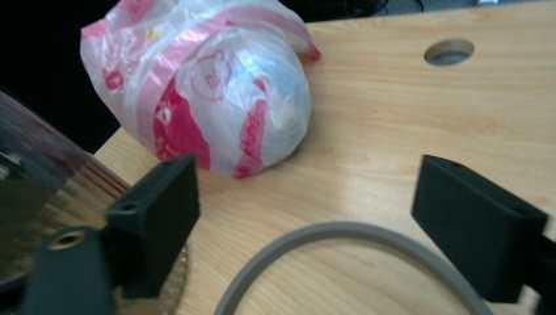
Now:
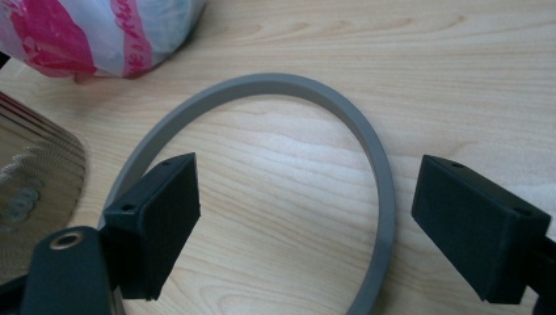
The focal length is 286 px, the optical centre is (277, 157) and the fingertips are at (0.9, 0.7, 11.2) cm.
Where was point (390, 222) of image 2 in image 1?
out of view
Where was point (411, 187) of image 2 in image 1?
out of view
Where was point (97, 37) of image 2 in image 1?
[219, 151]
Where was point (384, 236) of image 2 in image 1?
out of view
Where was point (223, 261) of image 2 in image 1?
out of view
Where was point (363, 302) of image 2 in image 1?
out of view
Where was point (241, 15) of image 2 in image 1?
[347, 138]
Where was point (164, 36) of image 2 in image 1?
[275, 155]
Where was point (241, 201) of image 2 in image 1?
out of view
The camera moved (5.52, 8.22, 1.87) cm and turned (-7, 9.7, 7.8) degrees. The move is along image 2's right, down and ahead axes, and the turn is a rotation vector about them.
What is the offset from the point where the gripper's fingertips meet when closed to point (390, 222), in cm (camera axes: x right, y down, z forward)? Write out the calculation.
Match in image 1: out of view, so can't triangulate
Depth: about 14.4 cm
Right of the camera = (x - centre x) * depth / focal length = (390 - 277) * 14.4 / 286 = 5.7 cm
Down from the camera = (y - centre y) * depth / focal length = (222 - 157) * 14.4 / 286 = 3.3 cm
Offset = (right, down, depth) - fingertips = (5.7, 3.3, 14.4) - (0.9, 0.7, 11.2) = (4.8, 2.6, 3.2) cm
Would the fingertips close on that exact spot? no
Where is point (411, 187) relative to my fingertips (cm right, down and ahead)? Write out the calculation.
Match in image 1: out of view, so can't triangulate
Depth: about 15.7 cm
Right of the camera = (x - centre x) * depth / focal length = (411 - 277) * 15.7 / 286 = 7.4 cm
Down from the camera = (y - centre y) * depth / focal length = (187 - 157) * 15.7 / 286 = 1.6 cm
Offset = (right, down, depth) - fingertips = (7.4, 1.6, 15.7) - (0.9, 0.7, 11.2) = (6.5, 0.9, 4.5) cm
Would the fingertips close on that exact spot? no
